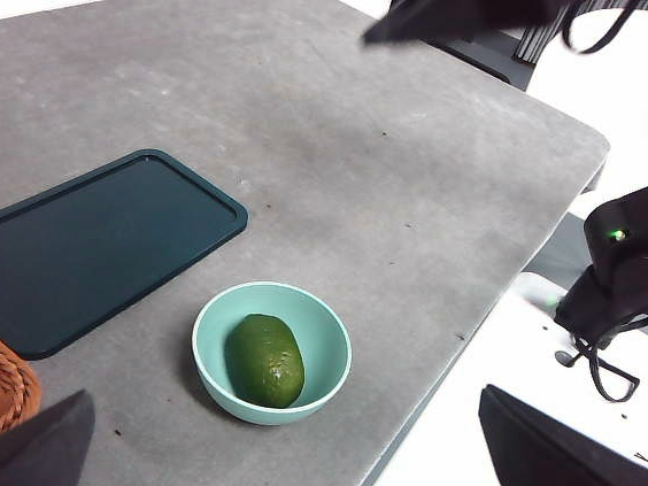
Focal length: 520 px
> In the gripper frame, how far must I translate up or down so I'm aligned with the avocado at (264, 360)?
12.4 centimeters down
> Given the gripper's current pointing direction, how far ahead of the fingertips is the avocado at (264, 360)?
approx. 23.8 centimeters
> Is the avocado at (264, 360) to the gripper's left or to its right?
left
